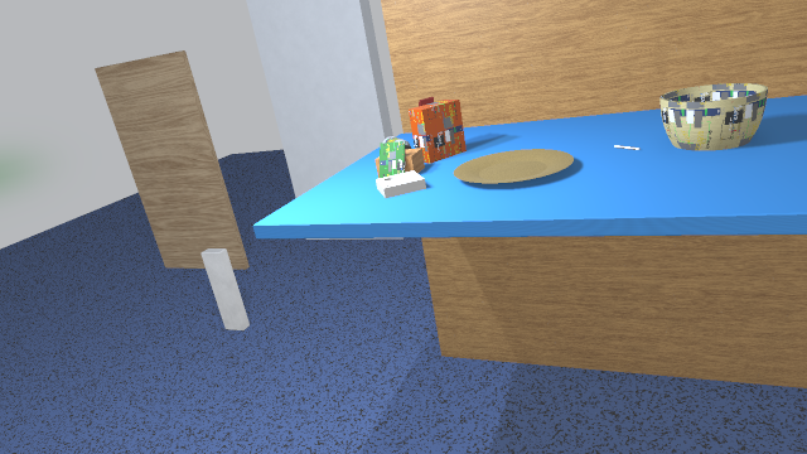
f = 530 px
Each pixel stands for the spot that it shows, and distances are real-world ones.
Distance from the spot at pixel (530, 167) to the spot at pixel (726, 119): 34 cm
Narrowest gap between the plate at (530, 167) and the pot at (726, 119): 18 cm
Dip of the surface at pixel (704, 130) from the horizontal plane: 76°
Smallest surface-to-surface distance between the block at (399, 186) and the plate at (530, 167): 6 cm
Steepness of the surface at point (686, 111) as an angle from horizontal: 87°
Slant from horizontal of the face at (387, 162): 61°
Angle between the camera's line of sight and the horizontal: 20°
